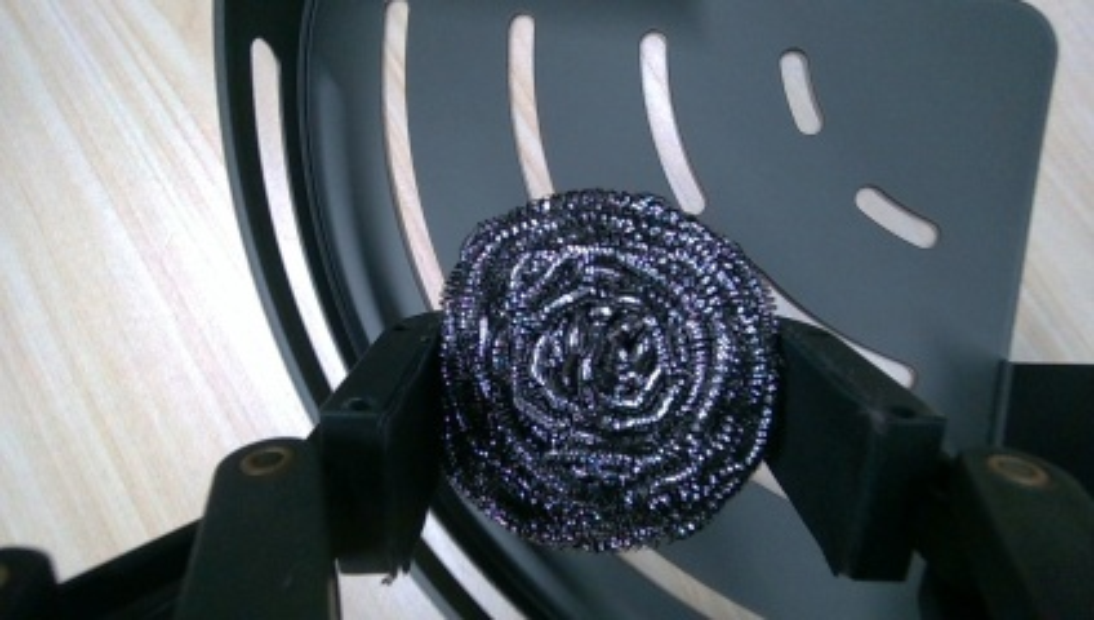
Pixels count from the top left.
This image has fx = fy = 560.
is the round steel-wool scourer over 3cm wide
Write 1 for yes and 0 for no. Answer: 1
